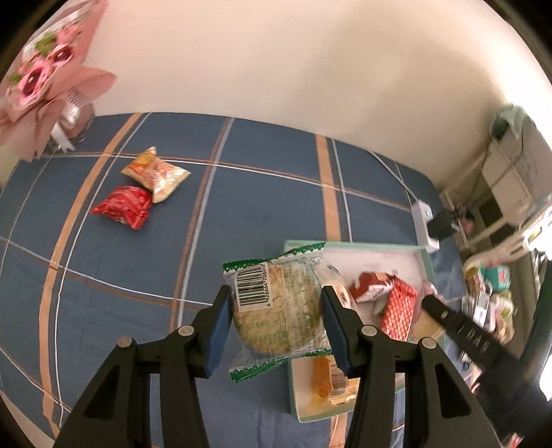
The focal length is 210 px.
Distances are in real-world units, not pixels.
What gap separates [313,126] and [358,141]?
0.122m

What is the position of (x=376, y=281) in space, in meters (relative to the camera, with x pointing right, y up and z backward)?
(0.134, -0.058, -0.252)

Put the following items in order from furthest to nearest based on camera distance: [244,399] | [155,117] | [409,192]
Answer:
[409,192]
[155,117]
[244,399]

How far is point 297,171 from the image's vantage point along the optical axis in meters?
0.377

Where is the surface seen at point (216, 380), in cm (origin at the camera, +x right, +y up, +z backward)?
(-7.0, -17.1, -20.3)

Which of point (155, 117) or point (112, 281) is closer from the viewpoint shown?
point (112, 281)

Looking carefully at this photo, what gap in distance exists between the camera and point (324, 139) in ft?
1.479

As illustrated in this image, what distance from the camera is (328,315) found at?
3.89 inches

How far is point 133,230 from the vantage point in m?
0.255

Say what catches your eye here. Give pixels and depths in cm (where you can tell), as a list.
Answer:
- red packet (122, 206): 23.2 cm
- yellow packet (155, 172): 26.2 cm
- blue striped cloth (241, 206): 31.5 cm
- clear green-edged biscuit packet (279, 310)
- pink flower bouquet (41, 86)
- green-rimmed snack tray (426, 265): 33.6 cm

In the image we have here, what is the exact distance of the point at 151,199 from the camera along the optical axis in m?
0.273

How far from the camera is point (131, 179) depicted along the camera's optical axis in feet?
0.941

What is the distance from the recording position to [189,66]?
0.294 meters

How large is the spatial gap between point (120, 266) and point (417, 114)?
0.665 m

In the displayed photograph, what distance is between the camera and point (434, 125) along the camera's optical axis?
0.381 m

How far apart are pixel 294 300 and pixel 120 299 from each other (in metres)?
0.237

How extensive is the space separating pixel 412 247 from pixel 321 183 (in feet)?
0.691
